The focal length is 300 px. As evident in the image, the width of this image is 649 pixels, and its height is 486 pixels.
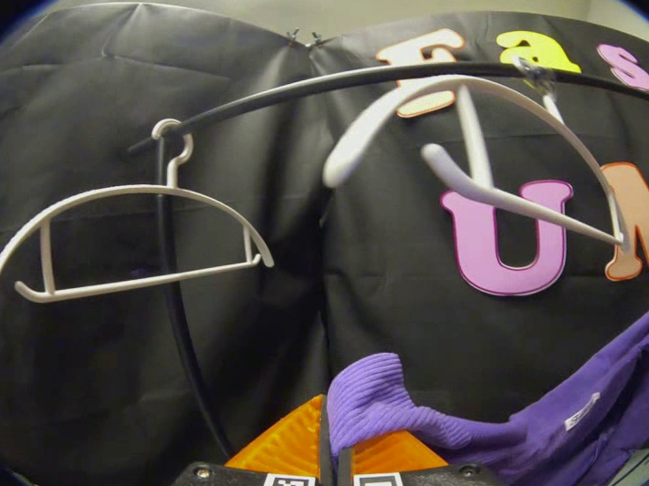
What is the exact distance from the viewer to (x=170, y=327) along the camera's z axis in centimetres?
43.2

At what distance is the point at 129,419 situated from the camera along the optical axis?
0.34 meters

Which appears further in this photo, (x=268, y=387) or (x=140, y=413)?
(x=268, y=387)

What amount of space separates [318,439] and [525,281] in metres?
0.60

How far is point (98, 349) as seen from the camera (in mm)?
337

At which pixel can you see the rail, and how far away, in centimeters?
[299, 89], 21.6 centimeters

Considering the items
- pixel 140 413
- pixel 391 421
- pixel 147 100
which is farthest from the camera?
pixel 147 100

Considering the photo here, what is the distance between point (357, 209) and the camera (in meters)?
0.74

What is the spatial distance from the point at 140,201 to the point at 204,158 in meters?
0.17

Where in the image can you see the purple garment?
[555,426]

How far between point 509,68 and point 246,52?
76.0cm

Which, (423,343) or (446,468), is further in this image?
(423,343)

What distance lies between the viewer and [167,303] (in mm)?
267

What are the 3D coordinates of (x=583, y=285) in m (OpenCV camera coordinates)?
(0.533, 0.088, 0.419)

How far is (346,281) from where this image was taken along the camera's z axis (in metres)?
0.75

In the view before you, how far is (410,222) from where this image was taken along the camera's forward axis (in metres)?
0.67

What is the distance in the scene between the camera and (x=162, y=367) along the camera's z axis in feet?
1.33

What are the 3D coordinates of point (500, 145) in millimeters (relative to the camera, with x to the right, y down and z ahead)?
(386, -255, 532)

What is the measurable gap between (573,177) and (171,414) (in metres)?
0.95
